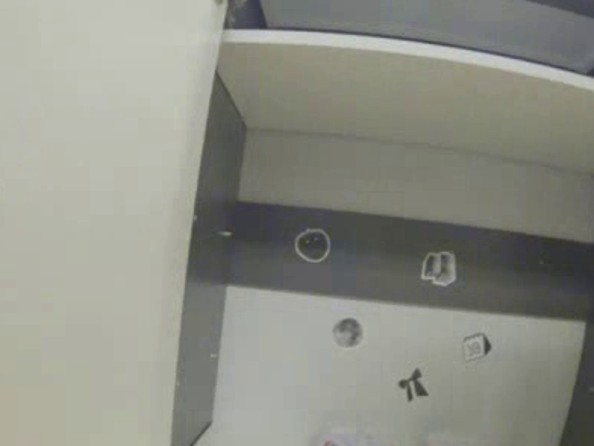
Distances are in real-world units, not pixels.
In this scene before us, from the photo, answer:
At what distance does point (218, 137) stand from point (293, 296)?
262mm

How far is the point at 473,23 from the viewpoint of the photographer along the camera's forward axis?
22.93 inches

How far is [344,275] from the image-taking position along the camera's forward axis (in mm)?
636

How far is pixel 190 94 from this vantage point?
0.333 meters

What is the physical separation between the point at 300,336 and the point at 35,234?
503mm

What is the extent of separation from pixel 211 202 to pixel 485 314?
0.404m

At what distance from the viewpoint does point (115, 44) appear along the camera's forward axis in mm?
213

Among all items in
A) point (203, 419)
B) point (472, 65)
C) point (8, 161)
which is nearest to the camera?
point (8, 161)

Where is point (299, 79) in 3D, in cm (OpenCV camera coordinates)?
(0.4, -16.9, 48.2)

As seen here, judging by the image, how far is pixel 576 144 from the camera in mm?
534

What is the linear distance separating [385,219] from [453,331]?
197 mm

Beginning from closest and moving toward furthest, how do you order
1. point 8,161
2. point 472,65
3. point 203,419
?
point 8,161
point 472,65
point 203,419

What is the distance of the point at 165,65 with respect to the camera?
0.927 ft

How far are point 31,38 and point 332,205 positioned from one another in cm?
52.4

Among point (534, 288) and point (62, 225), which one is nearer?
point (62, 225)

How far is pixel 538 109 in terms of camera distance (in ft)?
1.523

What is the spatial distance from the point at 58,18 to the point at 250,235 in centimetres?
50.1

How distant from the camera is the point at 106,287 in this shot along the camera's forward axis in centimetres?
23.3

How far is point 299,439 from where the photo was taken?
0.568 meters

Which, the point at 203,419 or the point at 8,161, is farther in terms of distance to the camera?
the point at 203,419

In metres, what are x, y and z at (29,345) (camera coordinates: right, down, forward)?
(-0.105, 0.052, 0.163)

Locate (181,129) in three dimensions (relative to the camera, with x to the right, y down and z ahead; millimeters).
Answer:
(-79, -75, 323)

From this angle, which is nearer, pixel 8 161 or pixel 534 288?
pixel 8 161
